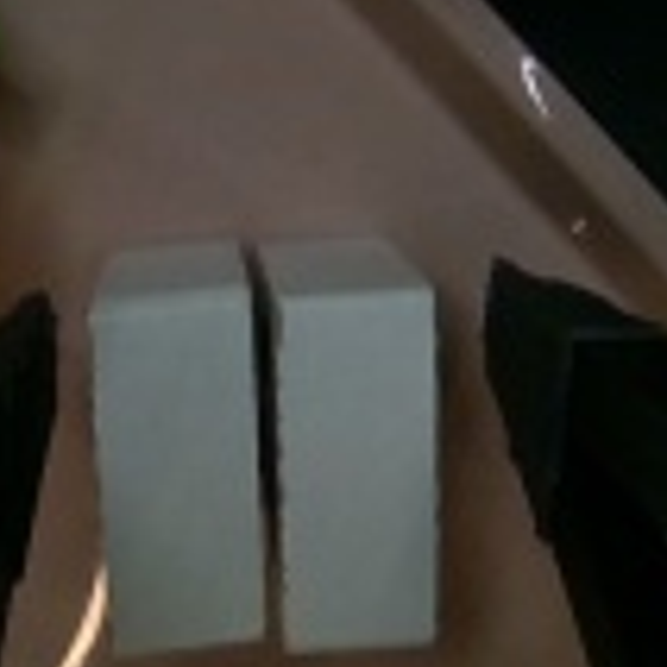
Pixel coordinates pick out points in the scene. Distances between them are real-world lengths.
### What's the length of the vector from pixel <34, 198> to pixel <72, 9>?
Straight line: 23 millimetres.

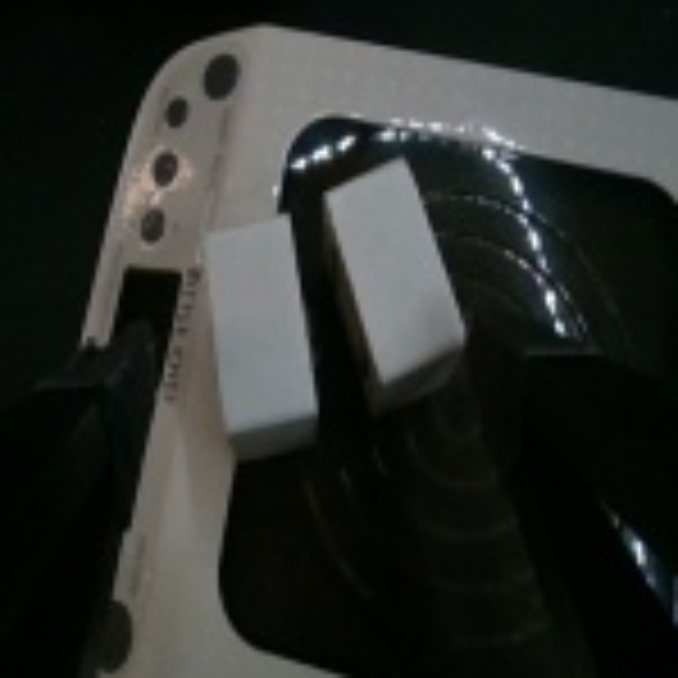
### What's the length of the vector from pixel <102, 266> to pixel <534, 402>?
Straight line: 145 millimetres.

